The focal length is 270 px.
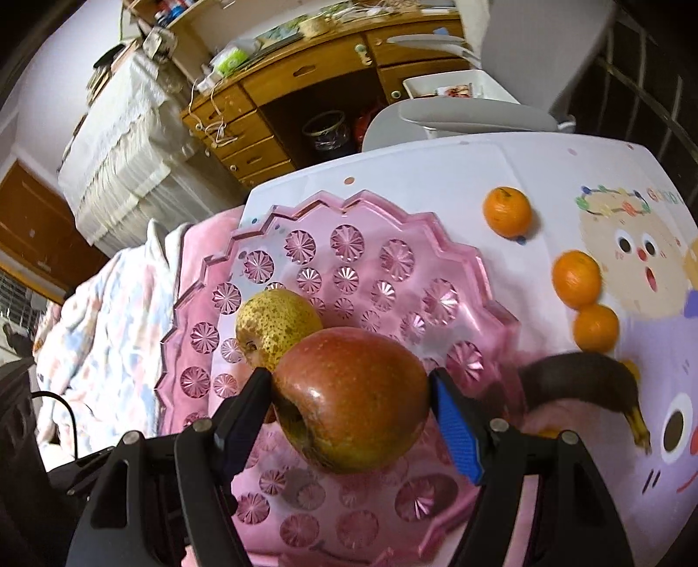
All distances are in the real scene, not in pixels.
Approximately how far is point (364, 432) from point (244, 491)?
15.6 centimetres

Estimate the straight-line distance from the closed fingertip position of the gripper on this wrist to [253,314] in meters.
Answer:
0.09

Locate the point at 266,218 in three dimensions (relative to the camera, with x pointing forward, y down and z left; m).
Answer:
(0.208, -0.068, 0.070)

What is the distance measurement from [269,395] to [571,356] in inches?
7.10

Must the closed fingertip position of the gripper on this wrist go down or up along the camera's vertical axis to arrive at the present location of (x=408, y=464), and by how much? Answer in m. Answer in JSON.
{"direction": "down", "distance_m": 0.066}

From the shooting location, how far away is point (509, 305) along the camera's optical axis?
18.3 cm

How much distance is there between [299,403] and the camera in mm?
91

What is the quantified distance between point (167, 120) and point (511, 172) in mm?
1359

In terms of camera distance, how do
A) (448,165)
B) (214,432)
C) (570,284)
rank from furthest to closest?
1. (448,165)
2. (570,284)
3. (214,432)

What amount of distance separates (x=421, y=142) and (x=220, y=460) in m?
0.35

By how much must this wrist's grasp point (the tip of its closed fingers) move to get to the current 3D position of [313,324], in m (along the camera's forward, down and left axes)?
(0.057, -0.020, 0.027)

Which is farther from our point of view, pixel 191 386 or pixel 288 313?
pixel 191 386

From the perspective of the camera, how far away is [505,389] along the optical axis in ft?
0.35

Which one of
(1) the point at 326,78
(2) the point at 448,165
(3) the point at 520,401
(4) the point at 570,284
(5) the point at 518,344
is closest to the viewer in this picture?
(3) the point at 520,401

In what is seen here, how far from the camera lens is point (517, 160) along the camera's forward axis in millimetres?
226

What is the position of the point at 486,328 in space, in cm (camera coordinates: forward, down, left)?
(12.8, 1.5, -7.2)

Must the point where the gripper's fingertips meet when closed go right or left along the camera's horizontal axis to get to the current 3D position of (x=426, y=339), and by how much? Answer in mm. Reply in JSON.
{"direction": "right", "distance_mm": 50}

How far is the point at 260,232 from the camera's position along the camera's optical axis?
0.702 feet

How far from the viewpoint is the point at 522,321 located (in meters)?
0.17

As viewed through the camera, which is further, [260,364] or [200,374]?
[200,374]

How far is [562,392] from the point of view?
12.3 cm

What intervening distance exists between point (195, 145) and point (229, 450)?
1.41 meters

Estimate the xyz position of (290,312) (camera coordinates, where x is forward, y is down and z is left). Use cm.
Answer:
(17.8, 0.8, 4.0)

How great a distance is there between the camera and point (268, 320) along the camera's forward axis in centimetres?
17.2

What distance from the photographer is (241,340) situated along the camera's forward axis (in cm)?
18.3

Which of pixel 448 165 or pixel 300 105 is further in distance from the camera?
pixel 300 105
